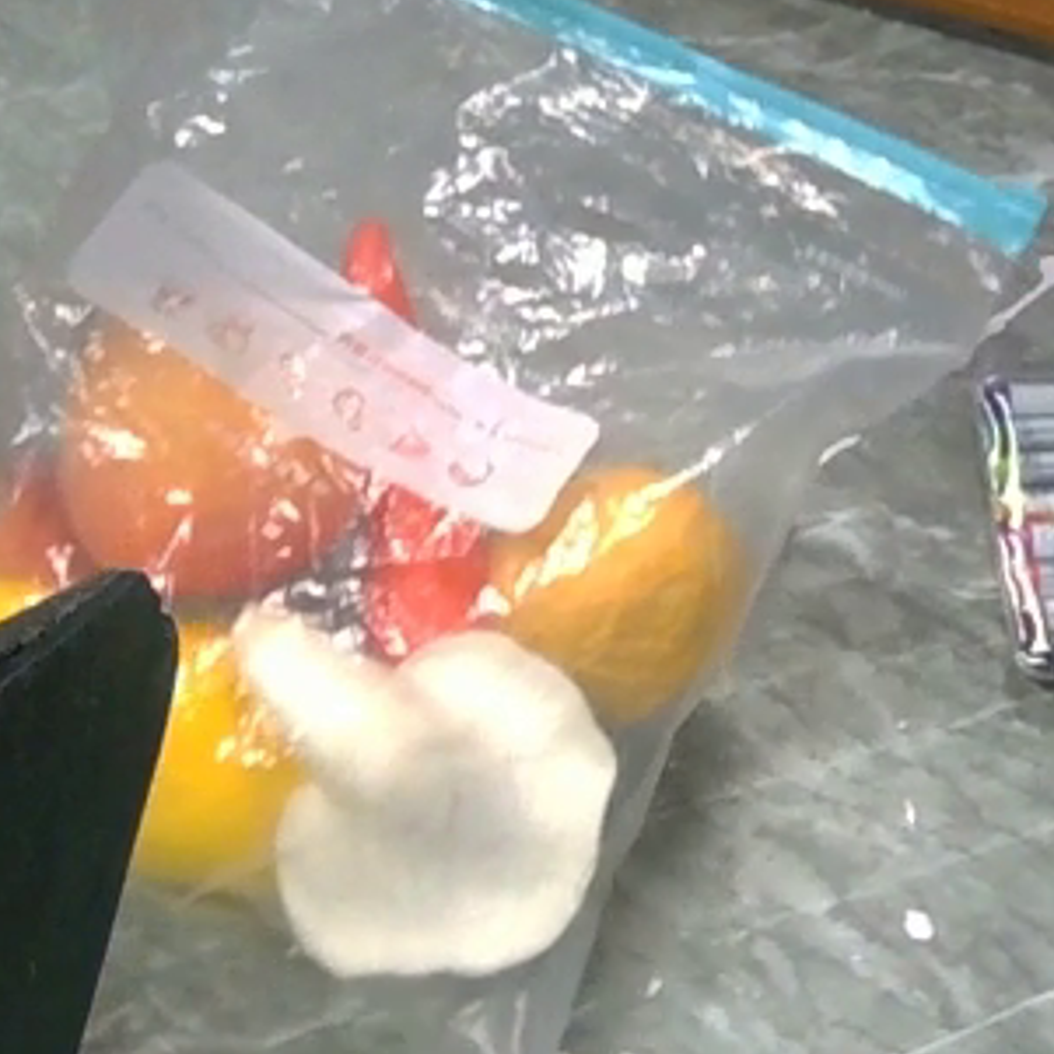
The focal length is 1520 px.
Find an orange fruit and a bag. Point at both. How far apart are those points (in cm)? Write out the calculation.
Orange fruit: at (625, 576), depth ≈ 36.2 cm
Bag: at (306, 306), depth ≈ 36.9 cm
Gap in the image plane ≈ 10.1 cm
Depth gap = 36.9 − 36.2 = 0.7 cm
Total distance = √(gap in the image plane² + depth gap²) = √(10.1² + 0.7²) = 10.1 cm
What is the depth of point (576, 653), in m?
0.360
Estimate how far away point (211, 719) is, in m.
0.336
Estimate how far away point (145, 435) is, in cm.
36.1
